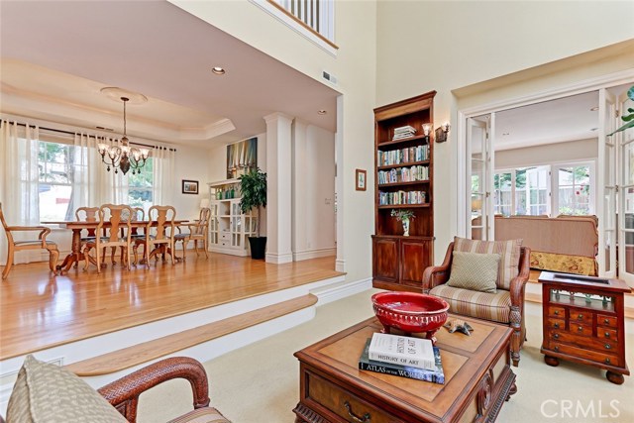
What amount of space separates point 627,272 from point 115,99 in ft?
26.0

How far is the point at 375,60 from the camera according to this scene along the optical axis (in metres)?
4.79

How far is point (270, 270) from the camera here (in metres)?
4.41

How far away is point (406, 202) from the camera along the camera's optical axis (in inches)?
173

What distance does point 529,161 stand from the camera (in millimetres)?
7938

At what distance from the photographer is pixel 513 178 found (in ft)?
27.1

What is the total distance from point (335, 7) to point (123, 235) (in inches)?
214

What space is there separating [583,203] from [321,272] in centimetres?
740

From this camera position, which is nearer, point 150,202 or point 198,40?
point 198,40

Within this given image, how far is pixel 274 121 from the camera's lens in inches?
202

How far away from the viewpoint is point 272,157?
5.21 metres

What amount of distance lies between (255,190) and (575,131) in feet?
24.1

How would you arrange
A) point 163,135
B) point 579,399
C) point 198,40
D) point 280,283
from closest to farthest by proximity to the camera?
point 579,399 < point 198,40 < point 280,283 < point 163,135

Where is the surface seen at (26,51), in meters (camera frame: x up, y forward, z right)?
(1.67, 2.97, -3.02)

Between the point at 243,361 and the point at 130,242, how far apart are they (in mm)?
3312

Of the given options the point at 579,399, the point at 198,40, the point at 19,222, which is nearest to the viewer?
the point at 579,399

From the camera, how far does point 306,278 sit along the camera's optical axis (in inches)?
151

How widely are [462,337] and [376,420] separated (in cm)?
71

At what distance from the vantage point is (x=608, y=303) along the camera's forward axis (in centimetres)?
209

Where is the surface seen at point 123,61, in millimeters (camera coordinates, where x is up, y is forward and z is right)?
(1700, 3248, -2202)

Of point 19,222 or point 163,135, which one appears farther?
point 163,135

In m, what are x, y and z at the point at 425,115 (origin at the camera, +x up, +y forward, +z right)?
(1.48, 4.41, 1.67)

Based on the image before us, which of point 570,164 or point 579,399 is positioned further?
point 570,164
